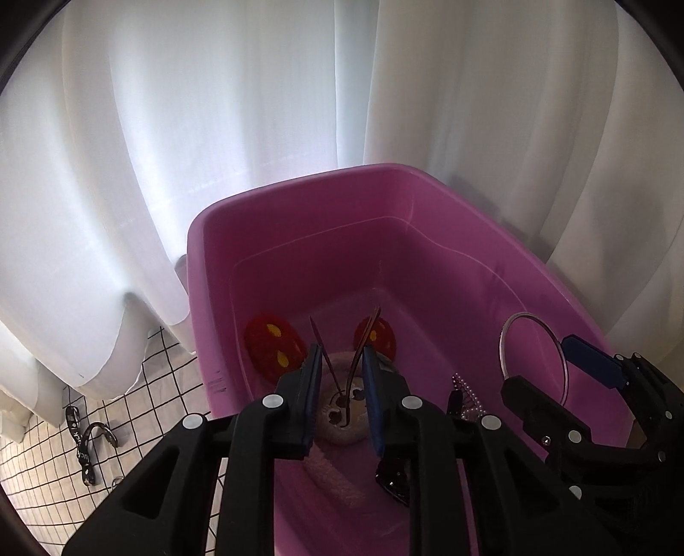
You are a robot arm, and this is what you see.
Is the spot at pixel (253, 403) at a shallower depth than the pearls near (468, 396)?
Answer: Yes
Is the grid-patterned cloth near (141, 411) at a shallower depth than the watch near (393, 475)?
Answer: No
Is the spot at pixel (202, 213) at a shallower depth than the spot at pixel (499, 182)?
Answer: Yes
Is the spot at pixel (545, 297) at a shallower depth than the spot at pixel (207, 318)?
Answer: No
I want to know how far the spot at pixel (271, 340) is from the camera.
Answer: Roughly 226 millimetres.
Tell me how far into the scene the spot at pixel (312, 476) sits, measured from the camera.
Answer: I'd estimate 190 millimetres.
